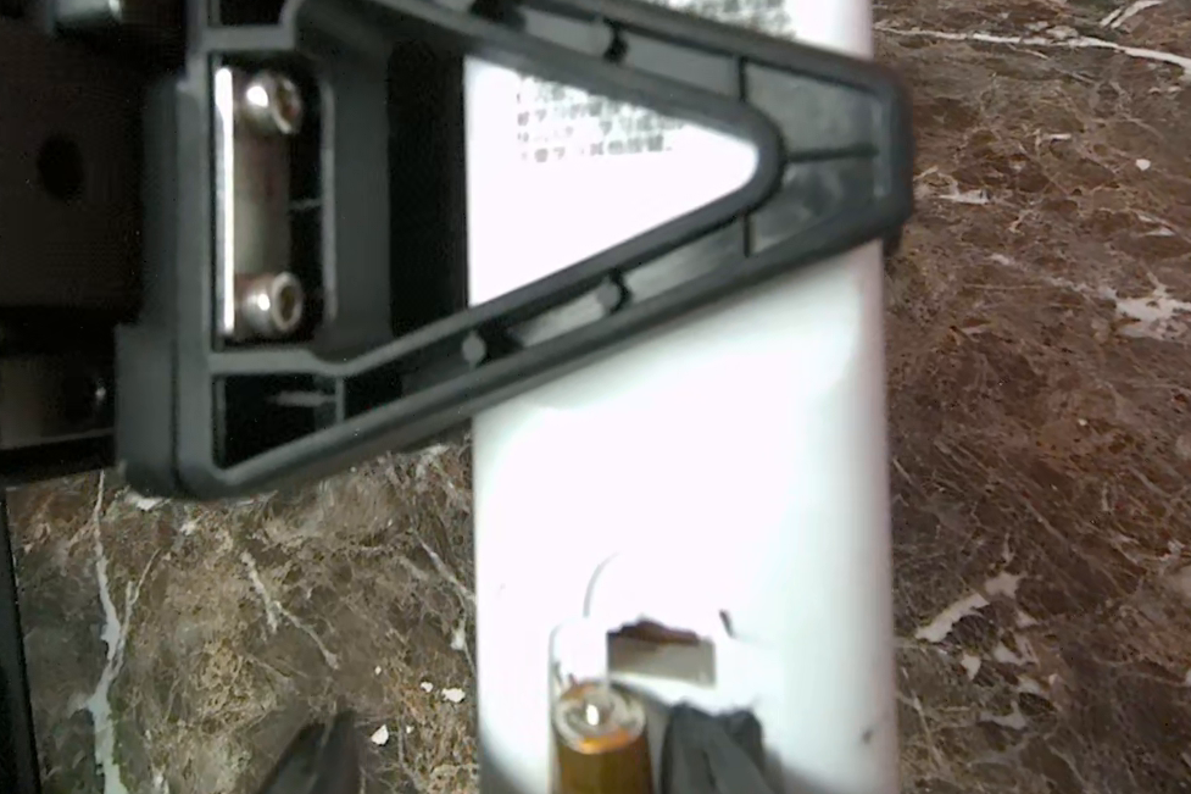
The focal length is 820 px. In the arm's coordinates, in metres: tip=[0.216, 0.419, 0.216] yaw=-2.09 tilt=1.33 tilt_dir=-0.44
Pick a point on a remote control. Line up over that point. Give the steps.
Remote control: pixel (673, 426)
Spot straight below the gripper: (505, 780)
Gap right in the image ≈ 0.029 m
Gap up in the image ≈ 0.022 m
Image right, in the arm's axes = (cos(yaw), sin(yaw)) = (cos(-2.09), sin(-2.09)) = (-0.496, -0.868)
Image up, in the arm's axes = (-sin(yaw), cos(yaw)) = (0.868, -0.496)
Move = gap right × image right + gap up × image up = 0.029 × (-0.496, -0.868) + 0.022 × (0.868, -0.496) = (0.005, -0.036) m
Target = tip + move = (0.216, 0.419) + (0.005, -0.036) = (0.221, 0.383) m
Distance to move = √(0.005² + (-0.036)²) = 0.036 m
Lined up to begin with (within 0.02 m)? 0.036 ≥ 0.02, so no
